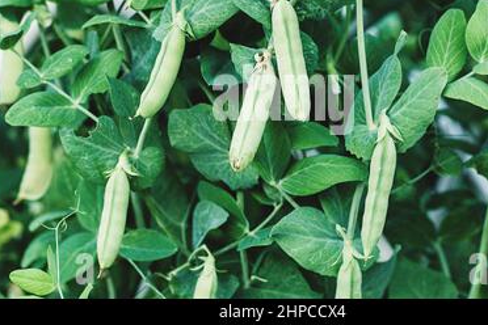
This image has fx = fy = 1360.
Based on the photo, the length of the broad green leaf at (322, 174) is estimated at five centimetres.
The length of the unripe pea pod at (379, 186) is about eight centimetres.
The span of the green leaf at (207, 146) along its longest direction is six centimetres.
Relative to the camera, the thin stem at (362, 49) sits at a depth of seventy-seven centimetres.
